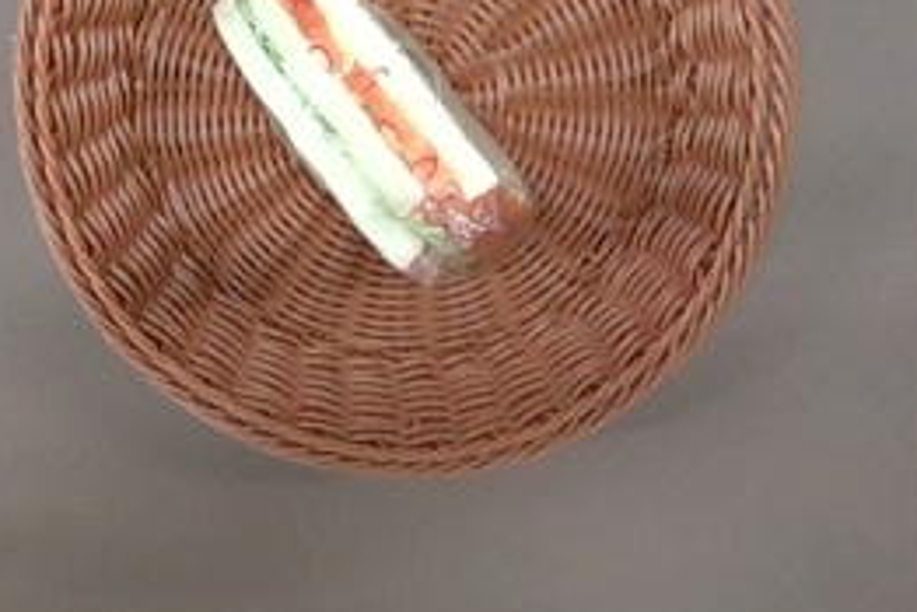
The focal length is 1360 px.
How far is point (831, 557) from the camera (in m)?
0.628
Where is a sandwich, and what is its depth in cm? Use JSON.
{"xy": [365, 106], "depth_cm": 46.7}
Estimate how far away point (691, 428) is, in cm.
60.8
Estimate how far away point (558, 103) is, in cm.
55.1
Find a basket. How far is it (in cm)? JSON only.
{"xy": [162, 274], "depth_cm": 55.7}
